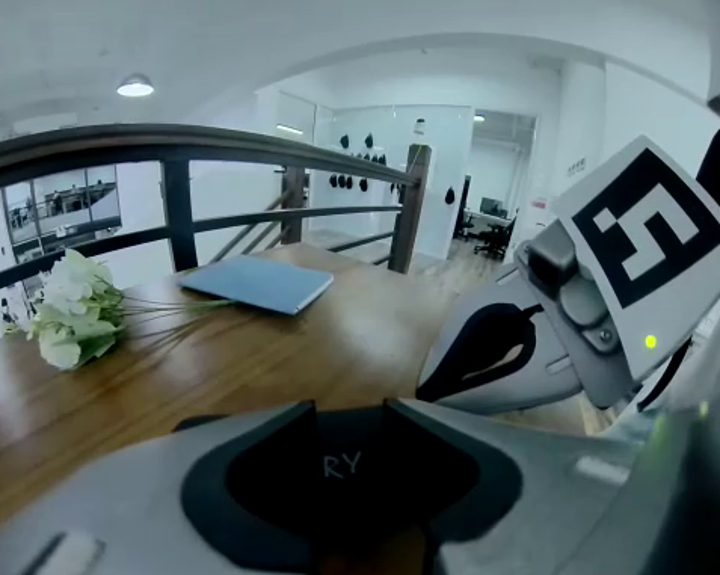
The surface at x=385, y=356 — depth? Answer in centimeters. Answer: approximately 23.2 centimeters
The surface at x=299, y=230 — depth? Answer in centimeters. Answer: approximately 262.4 centimeters
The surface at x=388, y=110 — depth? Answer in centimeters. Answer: approximately 325.6 centimeters
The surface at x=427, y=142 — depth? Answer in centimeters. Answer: approximately 319.8 centimeters
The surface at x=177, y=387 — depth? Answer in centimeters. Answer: approximately 15.1 centimeters
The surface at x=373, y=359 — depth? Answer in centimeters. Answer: approximately 22.6 centimeters
